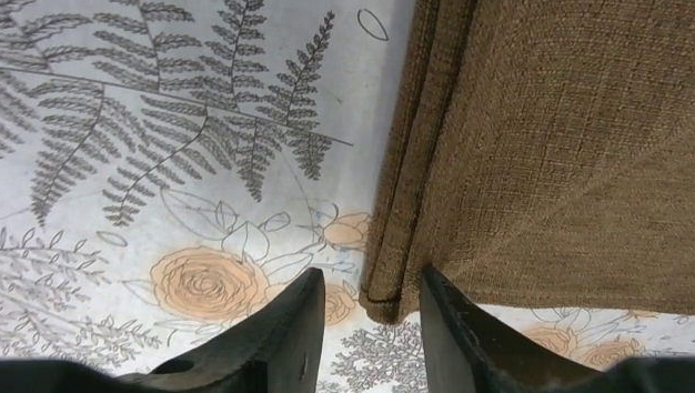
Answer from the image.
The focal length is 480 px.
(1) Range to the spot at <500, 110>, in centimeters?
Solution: 12.7 centimeters
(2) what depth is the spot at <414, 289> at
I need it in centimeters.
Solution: 16.6 centimeters
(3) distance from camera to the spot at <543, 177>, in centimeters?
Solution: 13.7 centimeters
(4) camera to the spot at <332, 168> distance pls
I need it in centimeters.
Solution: 14.4 centimeters
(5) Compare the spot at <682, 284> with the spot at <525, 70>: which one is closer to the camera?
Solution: the spot at <525, 70>
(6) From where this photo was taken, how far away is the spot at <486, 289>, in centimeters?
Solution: 17.6 centimeters
